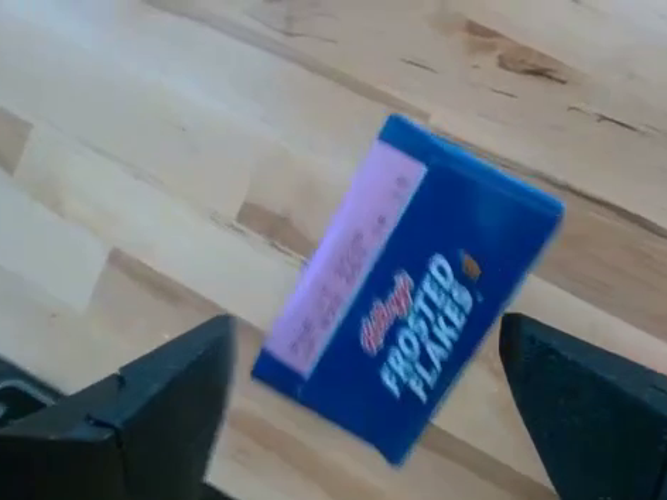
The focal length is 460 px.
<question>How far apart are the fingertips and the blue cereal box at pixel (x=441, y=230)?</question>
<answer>29mm</answer>
